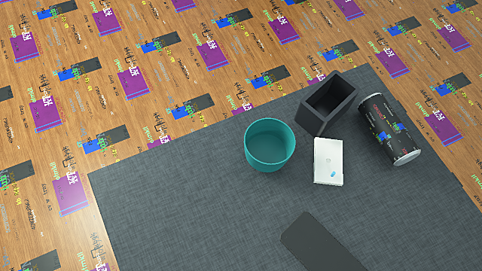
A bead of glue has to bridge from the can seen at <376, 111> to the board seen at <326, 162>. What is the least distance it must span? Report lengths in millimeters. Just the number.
58
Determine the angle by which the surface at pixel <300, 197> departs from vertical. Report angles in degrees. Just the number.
90
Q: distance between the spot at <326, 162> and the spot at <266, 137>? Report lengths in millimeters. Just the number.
118
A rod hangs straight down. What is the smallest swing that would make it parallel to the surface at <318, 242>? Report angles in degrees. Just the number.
90
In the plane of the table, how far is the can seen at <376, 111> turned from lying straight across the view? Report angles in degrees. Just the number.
66
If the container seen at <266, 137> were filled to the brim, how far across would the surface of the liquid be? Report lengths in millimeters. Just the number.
86
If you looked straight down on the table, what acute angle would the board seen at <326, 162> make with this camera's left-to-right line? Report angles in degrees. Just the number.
84
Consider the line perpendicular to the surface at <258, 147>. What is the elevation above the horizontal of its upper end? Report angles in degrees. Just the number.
90
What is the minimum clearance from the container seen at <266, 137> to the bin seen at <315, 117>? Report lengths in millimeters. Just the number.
44
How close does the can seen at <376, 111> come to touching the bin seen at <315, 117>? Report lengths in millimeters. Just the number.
12
